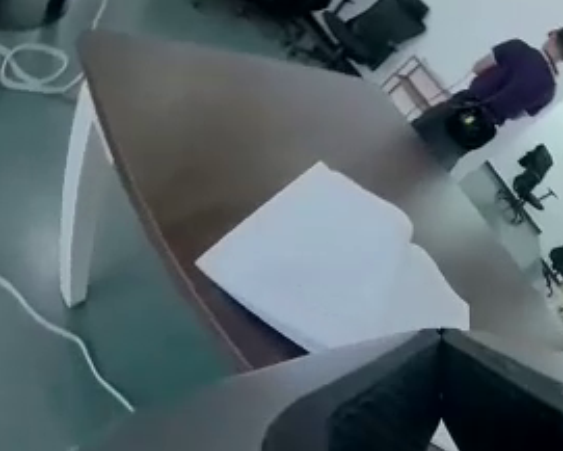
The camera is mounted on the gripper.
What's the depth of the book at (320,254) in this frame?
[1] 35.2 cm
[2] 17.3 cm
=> [1] 35.2 cm
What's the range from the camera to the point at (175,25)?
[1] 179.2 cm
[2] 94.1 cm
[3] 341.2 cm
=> [1] 179.2 cm
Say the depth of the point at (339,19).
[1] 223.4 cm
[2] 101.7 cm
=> [1] 223.4 cm
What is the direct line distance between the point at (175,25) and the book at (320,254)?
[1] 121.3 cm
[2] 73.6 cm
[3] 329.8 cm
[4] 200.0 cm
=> [4] 200.0 cm
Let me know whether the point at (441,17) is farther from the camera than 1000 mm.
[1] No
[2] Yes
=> [2] Yes
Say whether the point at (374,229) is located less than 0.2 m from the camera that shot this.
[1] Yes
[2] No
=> [2] No
